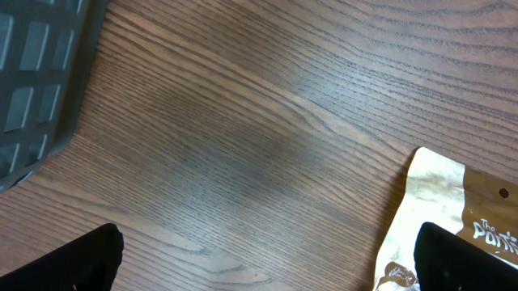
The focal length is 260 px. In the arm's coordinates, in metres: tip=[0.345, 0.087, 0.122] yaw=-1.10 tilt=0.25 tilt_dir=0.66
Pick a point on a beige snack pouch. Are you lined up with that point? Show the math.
Beige snack pouch: pixel (454, 198)
Spot straight below the gripper: (266, 154)
Offset right in the picture ≈ 0.160 m
Offset up in the picture ≈ -0.036 m
Picture right, in the arm's axes = (cos(yaw), sin(yaw)) = (cos(-1.10), sin(-1.10)) = (0.454, -0.891)
Picture up, in the arm's axes = (-sin(yaw), cos(yaw)) = (0.891, 0.454)
Move = offset right × picture right + offset up × picture up = 0.160 × (0.454, -0.891) + (-0.036) × (0.891, 0.454) = (0.041, -0.159) m
Goal = tip + move = (0.345, 0.087) + (0.041, -0.159) = (0.386, -0.072) m
Distance to move = √(0.041² + (-0.159)²) = 0.164 m
Lined up (within 0.02 m)? 0.164 ≥ 0.02, so no
